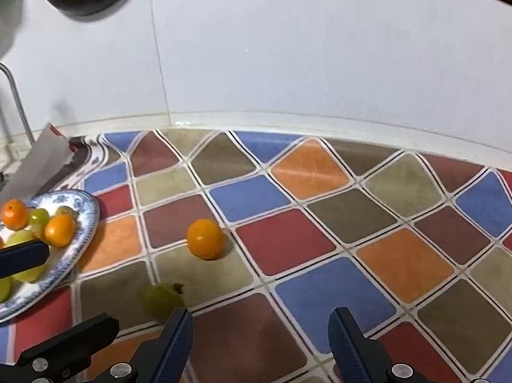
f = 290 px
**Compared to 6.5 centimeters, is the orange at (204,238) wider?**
No.

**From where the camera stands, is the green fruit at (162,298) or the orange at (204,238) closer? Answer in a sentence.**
In the comparison between the green fruit at (162,298) and the orange at (204,238), the closer to the camera is the green fruit.

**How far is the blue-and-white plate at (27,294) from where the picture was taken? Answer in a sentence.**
In this image, the depth of the blue-and-white plate at (27,294) is roughly 20.4 centimeters.

